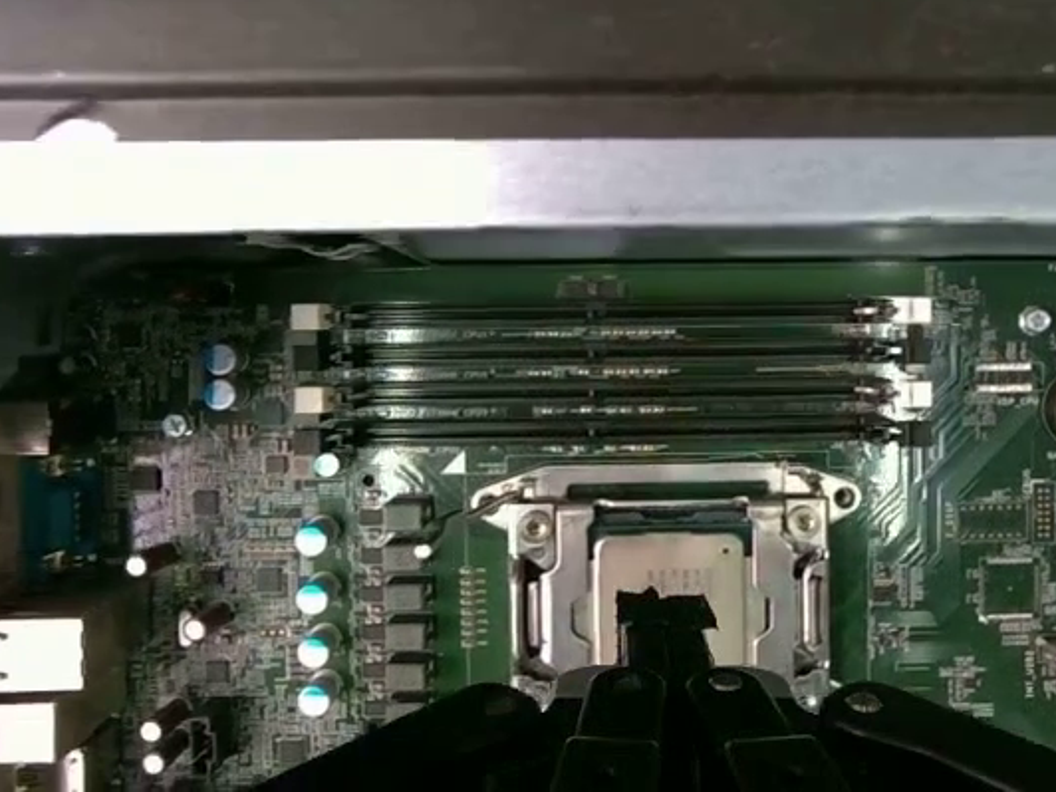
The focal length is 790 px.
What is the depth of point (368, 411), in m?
0.203
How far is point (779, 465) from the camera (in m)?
0.207
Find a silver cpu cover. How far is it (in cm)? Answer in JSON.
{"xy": [735, 534], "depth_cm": 20.2}
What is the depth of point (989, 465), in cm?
21.0
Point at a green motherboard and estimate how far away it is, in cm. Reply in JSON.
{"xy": [1013, 542], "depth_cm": 21.1}
